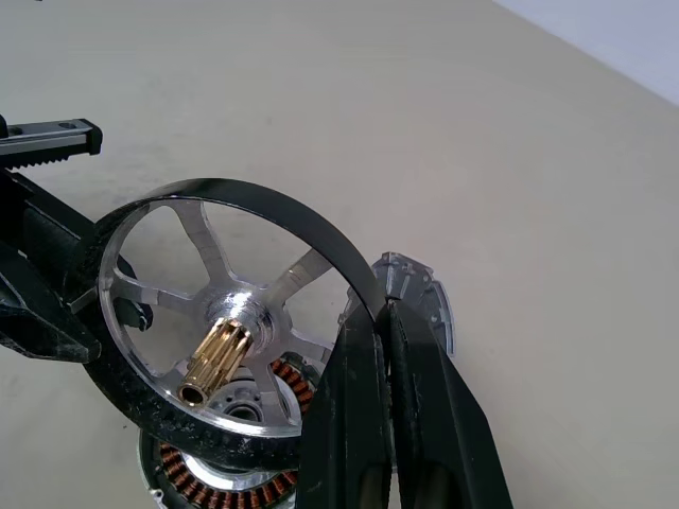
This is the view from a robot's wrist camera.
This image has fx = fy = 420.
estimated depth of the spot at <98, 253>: 11.3 centimetres
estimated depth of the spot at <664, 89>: 48.5 centimetres
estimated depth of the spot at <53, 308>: 10.1 centimetres
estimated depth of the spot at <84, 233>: 11.3 centimetres
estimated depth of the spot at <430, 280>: 14.9 centimetres
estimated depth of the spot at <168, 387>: 12.5 centimetres
